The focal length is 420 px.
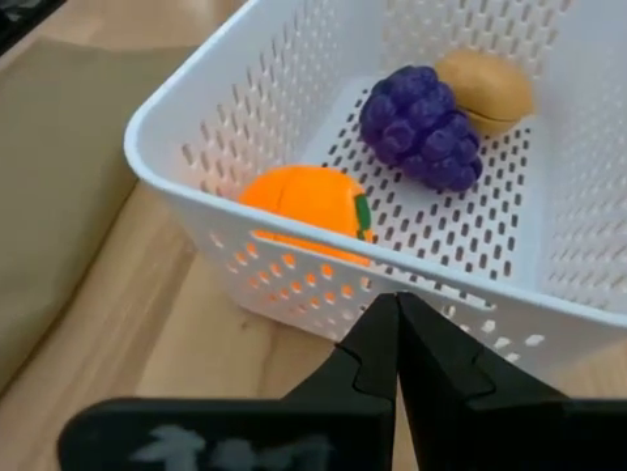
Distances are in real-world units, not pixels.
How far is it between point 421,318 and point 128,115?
0.20m

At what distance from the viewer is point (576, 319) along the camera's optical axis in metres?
0.09

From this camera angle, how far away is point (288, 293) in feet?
0.46

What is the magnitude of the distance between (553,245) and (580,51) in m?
0.11

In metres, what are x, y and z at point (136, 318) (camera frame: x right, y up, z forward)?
(-0.072, -0.034, 0.180)

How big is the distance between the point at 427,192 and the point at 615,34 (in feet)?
0.36

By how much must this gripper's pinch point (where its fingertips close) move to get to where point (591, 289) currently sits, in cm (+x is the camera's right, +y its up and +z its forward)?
(6.9, 0.1, 2.1)

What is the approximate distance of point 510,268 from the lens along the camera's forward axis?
18.2 cm

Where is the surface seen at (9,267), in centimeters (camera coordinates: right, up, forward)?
(-11.9, -1.3, 17.8)

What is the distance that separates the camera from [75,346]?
0.17m

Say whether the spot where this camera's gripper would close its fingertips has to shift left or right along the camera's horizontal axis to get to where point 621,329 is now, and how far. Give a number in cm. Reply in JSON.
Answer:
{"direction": "right", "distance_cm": 4.5}

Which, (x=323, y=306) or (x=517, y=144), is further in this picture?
(x=517, y=144)

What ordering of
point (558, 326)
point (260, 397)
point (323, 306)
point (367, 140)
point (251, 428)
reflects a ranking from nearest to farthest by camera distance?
point (251, 428)
point (558, 326)
point (323, 306)
point (260, 397)
point (367, 140)

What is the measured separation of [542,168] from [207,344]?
0.19 meters

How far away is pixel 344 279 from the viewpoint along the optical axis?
0.379 ft

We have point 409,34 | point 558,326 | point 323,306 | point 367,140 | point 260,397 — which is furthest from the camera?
point 409,34

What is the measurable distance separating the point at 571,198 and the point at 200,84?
0.506ft

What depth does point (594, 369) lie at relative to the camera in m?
0.16

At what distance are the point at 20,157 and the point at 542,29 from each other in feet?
0.90

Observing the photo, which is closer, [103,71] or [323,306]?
[323,306]

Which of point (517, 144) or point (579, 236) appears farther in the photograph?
point (517, 144)

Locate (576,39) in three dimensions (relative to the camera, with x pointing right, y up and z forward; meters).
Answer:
(0.135, 0.101, 0.204)

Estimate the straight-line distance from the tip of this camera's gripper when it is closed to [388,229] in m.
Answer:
0.10

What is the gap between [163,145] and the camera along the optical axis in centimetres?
13.0

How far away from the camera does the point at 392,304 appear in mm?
94

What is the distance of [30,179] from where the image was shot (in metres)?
0.21

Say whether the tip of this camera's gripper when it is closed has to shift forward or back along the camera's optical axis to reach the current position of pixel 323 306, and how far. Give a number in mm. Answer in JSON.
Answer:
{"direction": "forward", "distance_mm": 31}
